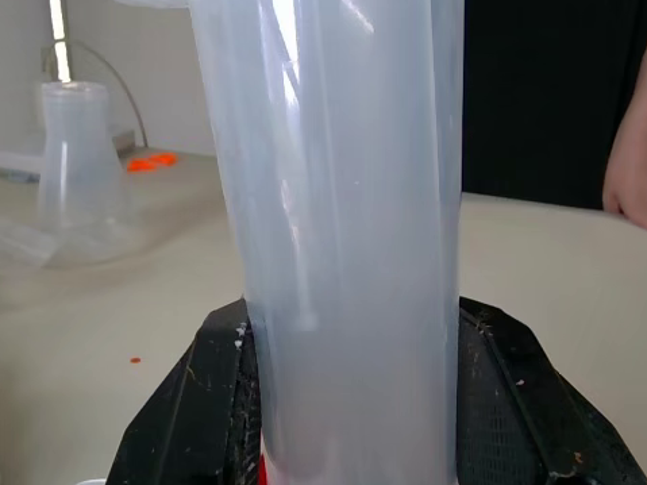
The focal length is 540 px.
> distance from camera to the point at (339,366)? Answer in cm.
Around 7 cm.
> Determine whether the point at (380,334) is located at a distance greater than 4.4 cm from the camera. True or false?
True.
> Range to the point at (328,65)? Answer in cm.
Around 7 cm.
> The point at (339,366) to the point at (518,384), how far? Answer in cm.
Around 2 cm.
